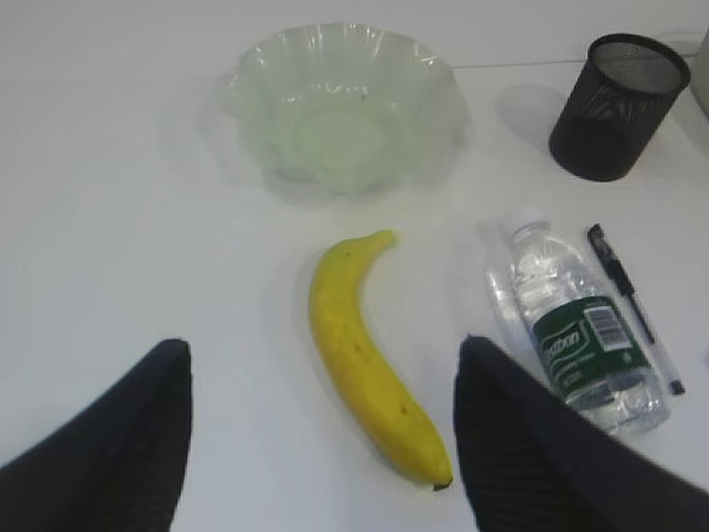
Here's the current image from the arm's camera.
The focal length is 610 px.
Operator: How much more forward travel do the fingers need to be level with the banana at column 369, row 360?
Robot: approximately 9.5 inches
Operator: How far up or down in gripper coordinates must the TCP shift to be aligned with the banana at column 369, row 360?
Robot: 6.1 inches down
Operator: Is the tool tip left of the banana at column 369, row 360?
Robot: yes
